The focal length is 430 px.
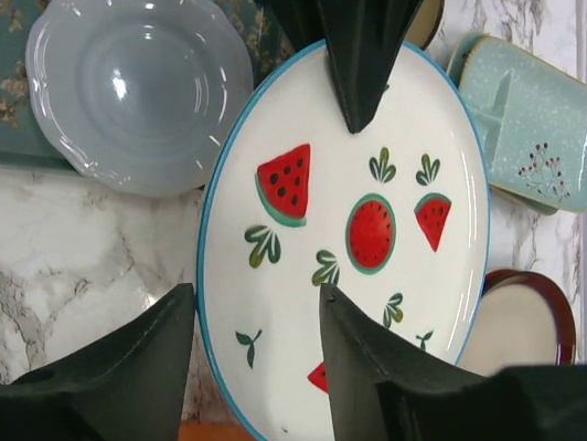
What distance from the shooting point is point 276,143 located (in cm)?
17.7

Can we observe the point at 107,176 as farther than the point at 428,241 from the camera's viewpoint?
Yes

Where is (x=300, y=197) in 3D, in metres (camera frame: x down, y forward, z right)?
(-0.010, 0.192, 0.003)

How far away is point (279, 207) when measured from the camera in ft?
0.602

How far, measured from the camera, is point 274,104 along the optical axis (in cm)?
17.2

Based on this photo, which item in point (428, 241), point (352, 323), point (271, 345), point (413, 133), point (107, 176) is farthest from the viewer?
point (107, 176)

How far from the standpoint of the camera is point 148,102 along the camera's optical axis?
0.300 m

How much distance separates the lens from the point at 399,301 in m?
0.242

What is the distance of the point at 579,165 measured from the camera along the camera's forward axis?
497 millimetres

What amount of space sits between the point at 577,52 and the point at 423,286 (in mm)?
464

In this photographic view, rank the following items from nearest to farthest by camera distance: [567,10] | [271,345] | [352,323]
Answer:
1. [352,323]
2. [271,345]
3. [567,10]

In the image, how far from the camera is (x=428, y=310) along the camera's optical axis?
254 mm

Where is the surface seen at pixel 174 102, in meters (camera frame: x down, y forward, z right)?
(-0.084, 0.308, -0.085)

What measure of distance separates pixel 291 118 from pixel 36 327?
23.5cm

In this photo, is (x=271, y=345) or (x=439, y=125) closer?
(x=271, y=345)

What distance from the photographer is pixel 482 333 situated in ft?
1.473

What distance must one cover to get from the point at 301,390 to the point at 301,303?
0.040 m

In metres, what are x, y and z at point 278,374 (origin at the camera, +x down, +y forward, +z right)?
(0.067, 0.186, -0.007)

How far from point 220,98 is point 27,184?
0.144 m

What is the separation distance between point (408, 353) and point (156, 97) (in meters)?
0.271

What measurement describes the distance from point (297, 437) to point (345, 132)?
0.139 m

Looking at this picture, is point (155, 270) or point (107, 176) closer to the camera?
point (107, 176)

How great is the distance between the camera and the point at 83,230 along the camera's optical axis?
0.975 ft
